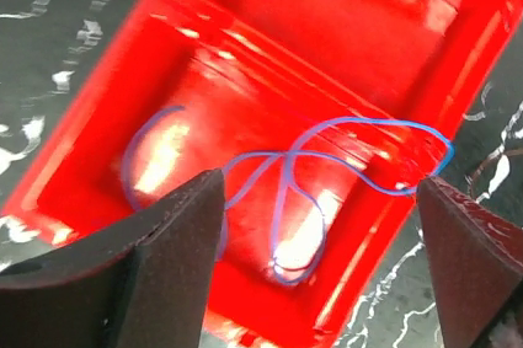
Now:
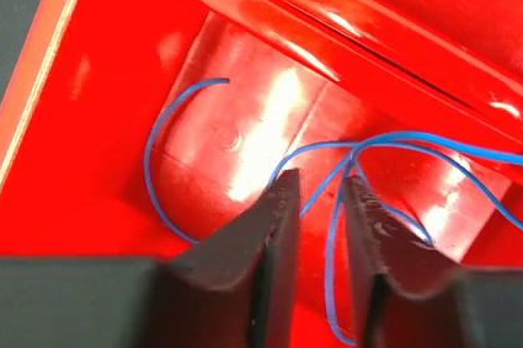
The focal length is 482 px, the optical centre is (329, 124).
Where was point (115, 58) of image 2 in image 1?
[134, 81]
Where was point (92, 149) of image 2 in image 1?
[103, 140]
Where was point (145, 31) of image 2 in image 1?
[150, 67]
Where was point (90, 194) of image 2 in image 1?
[88, 175]
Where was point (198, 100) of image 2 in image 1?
[162, 118]
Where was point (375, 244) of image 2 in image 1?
on the gripper
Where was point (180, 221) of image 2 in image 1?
[140, 204]
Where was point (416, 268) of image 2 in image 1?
on the gripper
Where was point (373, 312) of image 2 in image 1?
on the gripper
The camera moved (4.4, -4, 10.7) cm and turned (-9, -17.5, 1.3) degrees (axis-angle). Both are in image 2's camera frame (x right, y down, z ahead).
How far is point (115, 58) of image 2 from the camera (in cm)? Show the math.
In image 1: (134, 81)
Lens distortion: small
Without the rotation = (134, 81) rotated by (9, 17.5, -1.3) degrees = (287, 11)
Disparity in x = 287 - 115 = 172 px
Pixels from centre = 287 - 329 = -42 px
Depth = (focal length · move right - pixels from centre · move ahead) / disparity = (482 · 4.4 - (-42) · 10.7) / 172 = (2120.8 - (-449.4)) / 172 = 2570.2 / 172 = 14.9 cm
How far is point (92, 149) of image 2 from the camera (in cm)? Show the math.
In image 1: (103, 140)
Lens distortion: small
Without the rotation = (103, 140) rotated by (9, 17.5, -1.3) degrees = (263, 68)
Disparity in x = 263 - 92 = 171 px
Pixels from centre = 263 - 329 = -66 px
Depth = (focal length · move right - pixels from centre · move ahead) / disparity = (482 · 4.4 - (-66) · 10.7) / 171 = (2120.8 - (-706.2)) / 171 = 2827 / 171 = 16.5 cm
